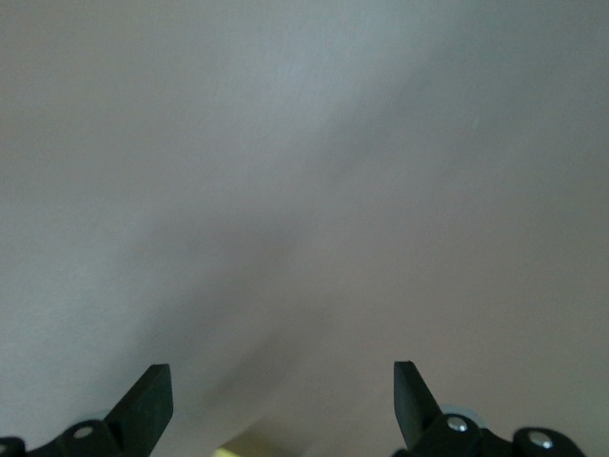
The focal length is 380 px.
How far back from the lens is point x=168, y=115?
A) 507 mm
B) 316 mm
B) 316 mm
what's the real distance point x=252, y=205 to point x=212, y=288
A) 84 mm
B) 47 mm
A) 84 mm
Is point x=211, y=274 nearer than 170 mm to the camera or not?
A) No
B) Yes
A) No
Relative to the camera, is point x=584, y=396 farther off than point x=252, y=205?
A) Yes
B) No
A) Yes
